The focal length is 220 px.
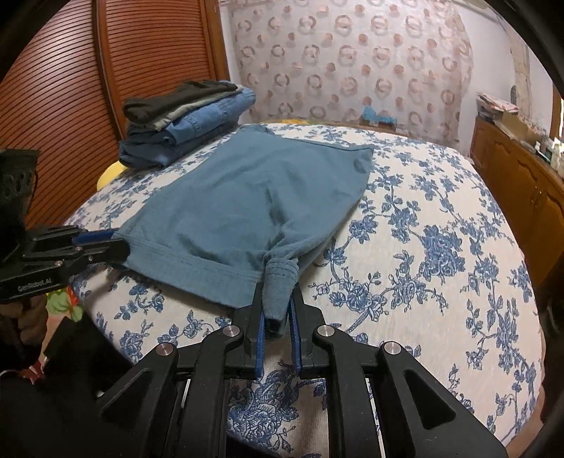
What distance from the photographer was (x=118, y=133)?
2.212ft

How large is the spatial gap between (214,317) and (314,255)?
0.260 ft

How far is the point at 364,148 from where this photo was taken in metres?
0.277

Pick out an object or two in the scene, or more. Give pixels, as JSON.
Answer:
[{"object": "slatted wooden door", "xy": [105, 70]}]

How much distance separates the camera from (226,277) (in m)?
0.141

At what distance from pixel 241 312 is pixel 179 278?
7.7cm

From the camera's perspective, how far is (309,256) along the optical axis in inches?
5.66

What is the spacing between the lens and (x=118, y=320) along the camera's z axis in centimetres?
12.9

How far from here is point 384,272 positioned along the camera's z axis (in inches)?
5.60

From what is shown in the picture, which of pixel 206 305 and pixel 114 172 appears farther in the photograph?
pixel 114 172

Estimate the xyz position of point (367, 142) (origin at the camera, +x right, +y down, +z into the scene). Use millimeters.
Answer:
(153, -153, 321)

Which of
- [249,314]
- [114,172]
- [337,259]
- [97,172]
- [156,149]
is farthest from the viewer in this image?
[97,172]

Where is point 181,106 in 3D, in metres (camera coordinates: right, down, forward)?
(-0.165, -0.221, 0.306)

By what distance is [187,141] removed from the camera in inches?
13.56

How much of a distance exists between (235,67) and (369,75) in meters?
1.346

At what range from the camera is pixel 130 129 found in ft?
1.038

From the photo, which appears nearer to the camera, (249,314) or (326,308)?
(249,314)

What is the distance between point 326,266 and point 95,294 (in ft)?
0.694
